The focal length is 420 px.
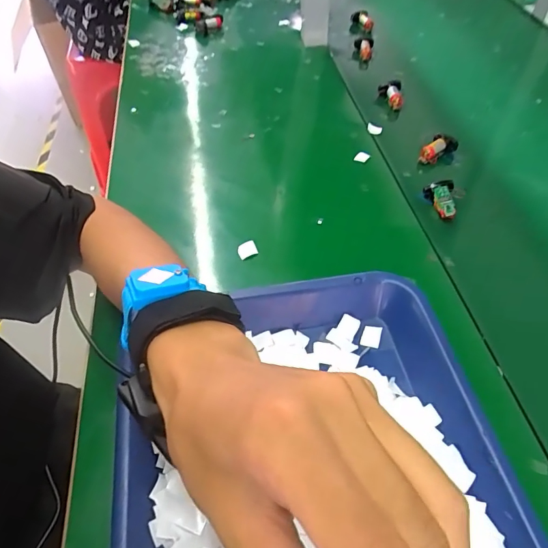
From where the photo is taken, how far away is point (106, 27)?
116.2 centimetres

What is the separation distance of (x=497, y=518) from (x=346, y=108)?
0.534 metres

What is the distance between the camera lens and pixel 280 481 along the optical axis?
11.3cm

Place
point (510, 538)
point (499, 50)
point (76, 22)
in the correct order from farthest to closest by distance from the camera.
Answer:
1. point (76, 22)
2. point (499, 50)
3. point (510, 538)

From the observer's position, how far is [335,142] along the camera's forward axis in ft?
1.838

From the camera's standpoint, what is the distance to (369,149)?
0.555 metres

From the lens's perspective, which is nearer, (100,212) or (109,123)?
(100,212)

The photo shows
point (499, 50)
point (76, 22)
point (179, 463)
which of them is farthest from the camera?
point (76, 22)

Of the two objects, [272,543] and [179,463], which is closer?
[272,543]

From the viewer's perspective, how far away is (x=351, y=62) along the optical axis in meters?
0.761

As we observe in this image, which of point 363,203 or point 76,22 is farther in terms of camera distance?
point 76,22

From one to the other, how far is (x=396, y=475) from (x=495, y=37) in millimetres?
860

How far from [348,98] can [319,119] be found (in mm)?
88

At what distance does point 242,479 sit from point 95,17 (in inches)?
52.74

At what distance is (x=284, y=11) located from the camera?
837 millimetres

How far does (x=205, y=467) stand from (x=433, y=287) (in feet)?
1.126

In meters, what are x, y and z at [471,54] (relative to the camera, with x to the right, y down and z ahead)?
(0.338, -0.375, 0.727)

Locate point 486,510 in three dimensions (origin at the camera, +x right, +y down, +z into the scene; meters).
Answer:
(0.136, 0.151, 0.271)

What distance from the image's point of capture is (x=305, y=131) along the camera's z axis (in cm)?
57.0

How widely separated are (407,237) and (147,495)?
345mm

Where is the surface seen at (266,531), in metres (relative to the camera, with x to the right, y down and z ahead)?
(-0.002, 0.083, 0.136)

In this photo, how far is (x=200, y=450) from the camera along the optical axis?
151mm

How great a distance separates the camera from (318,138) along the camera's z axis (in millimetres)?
562
